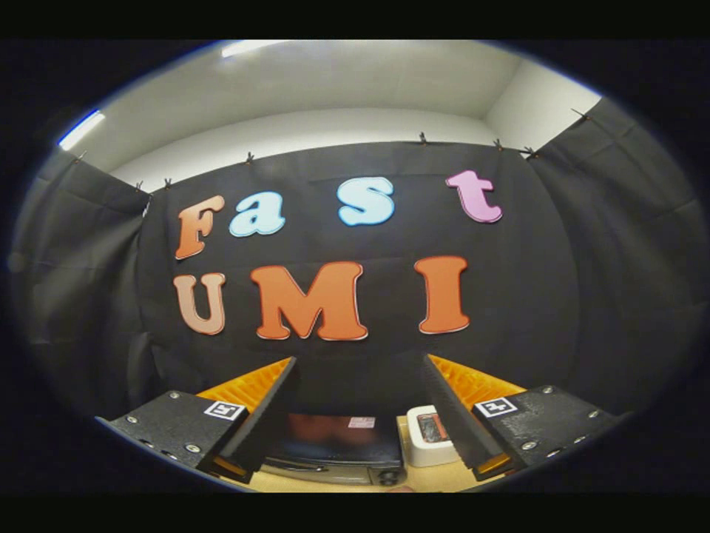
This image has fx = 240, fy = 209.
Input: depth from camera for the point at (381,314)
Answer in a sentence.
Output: The camera sees the point at (381,314) at a depth of 791 millimeters.
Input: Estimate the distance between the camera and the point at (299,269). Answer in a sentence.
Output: Seen from the camera, the point at (299,269) lies at a depth of 850 millimeters.
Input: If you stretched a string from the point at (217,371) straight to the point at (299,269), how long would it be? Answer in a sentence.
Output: The distance from the point at (217,371) to the point at (299,269) is 595 millimeters.
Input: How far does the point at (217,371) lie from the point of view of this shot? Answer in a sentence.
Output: Along the camera's viewing axis, the point at (217,371) is 779 millimeters out.
